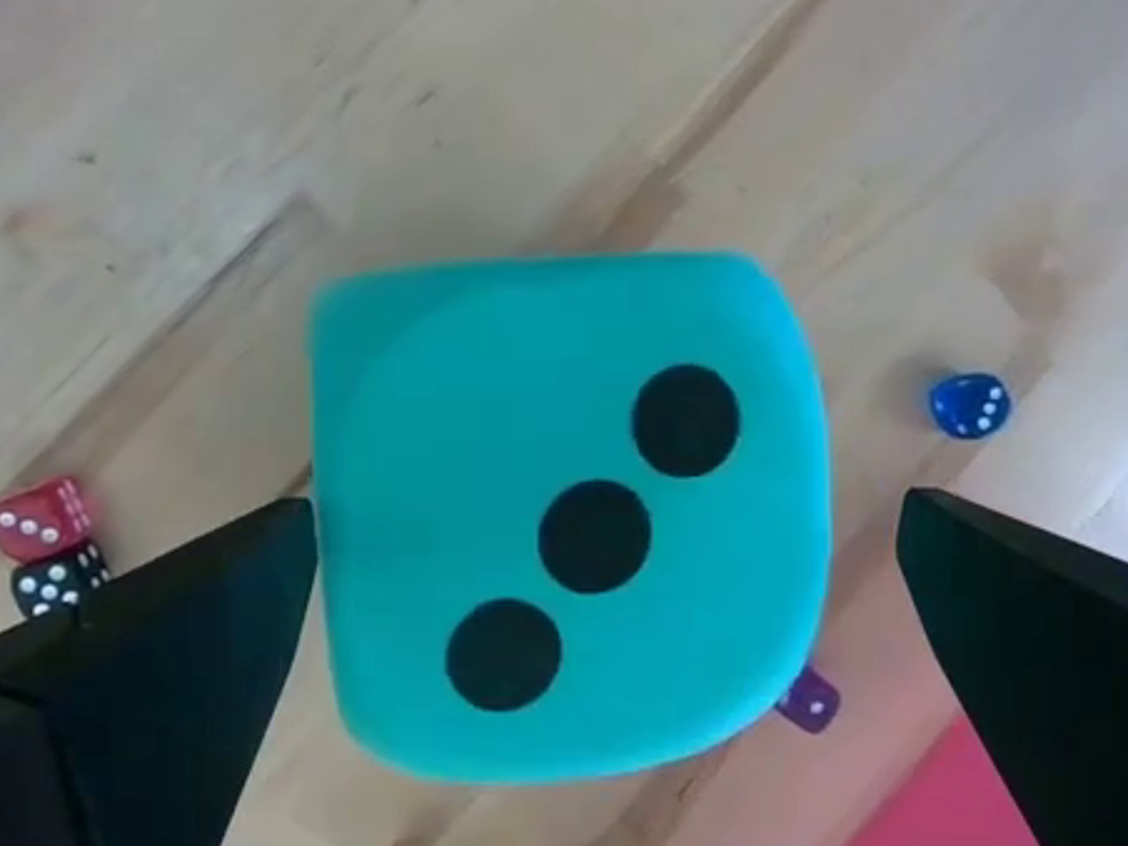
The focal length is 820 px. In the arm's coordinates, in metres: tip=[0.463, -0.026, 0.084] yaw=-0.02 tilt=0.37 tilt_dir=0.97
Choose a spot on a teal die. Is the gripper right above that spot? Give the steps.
Teal die: pixel (567, 545)
Going straight down, the gripper lands at: (609, 532)
Gap right in the image ≈ -0.006 m
Gap up in the image ≈ -0.002 m
Image right, in the arm's axes = (cos(yaw), sin(yaw)) = (cos(-0.02), sin(-0.02)) = (1.000, -0.020)
Image up, in the arm's axes = (-sin(yaw), cos(yaw)) = (0.020, 1.000)
Move = gap right × image right + gap up × image up = -0.006 × (1.000, -0.020) + (-0.002) × (0.020, 1.000) = (-0.006, -0.002) m
Target = tip + move = (0.463, -0.026) + (-0.006, -0.002) = (0.457, -0.028) m
Length of the move = √((-0.006)² + (-0.002)²) = 0.006 m
Lined up (within 0.02 m)? 0.006 < 0.02, so yes
